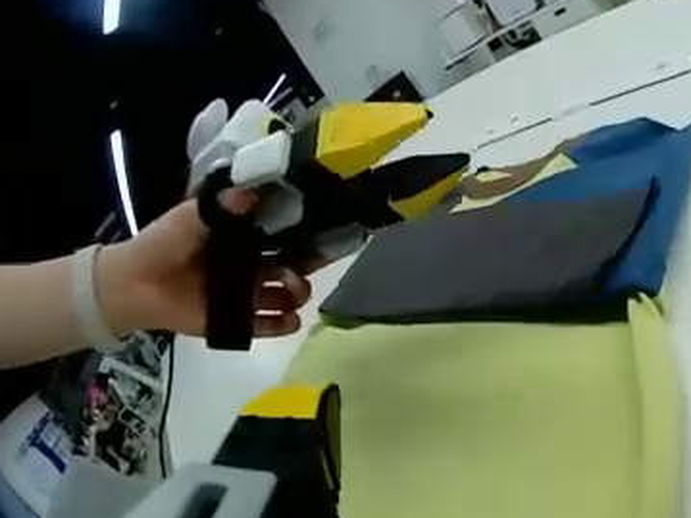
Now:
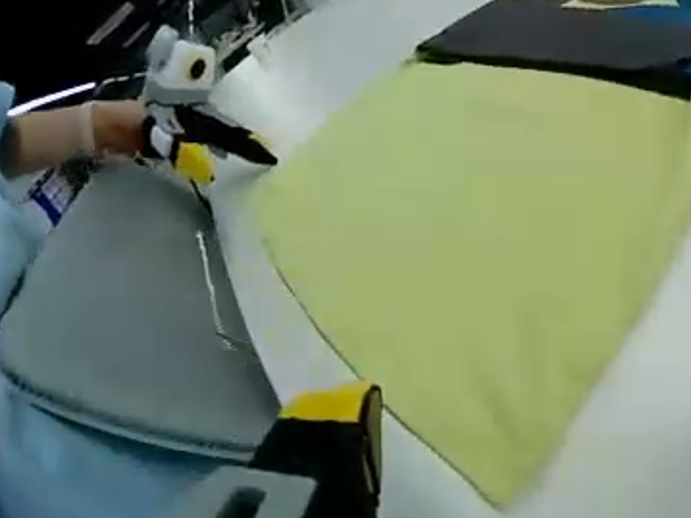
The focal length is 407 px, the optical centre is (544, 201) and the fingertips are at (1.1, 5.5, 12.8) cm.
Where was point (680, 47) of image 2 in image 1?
[596, 240]
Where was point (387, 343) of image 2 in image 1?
out of view
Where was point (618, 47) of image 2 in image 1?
[526, 264]
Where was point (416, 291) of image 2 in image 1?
out of view
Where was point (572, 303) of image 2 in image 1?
out of view
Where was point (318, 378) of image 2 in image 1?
out of view
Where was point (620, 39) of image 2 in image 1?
[526, 249]
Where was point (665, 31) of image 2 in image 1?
[572, 218]
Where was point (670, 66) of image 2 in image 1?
[592, 280]
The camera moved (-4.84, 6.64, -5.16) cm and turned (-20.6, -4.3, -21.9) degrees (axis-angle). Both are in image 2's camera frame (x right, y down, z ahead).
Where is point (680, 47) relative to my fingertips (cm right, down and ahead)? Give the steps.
Match in image 1: (596, 240)
Lens distortion: too large to triangulate
Depth ~ 26.7 cm
Right of the camera ~ 9.8 cm
Down from the camera ~ -11.1 cm
Offset = (right, down, depth) - fingertips = (9.8, -11.1, 26.7) - (1.1, 5.5, 12.8) = (8.7, -16.6, 13.9) cm
Between the fingers? no
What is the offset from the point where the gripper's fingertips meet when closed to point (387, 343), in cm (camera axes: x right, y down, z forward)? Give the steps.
Match in image 1: out of view, so can't triangulate
Depth ~ 16.5 cm
Right of the camera ~ -7.0 cm
Down from the camera ~ 6.4 cm
Offset = (right, down, depth) - fingertips = (-7.0, 6.4, 16.5) - (1.1, 5.5, 12.8) = (-8.1, 0.9, 3.7) cm
Between the fingers? no
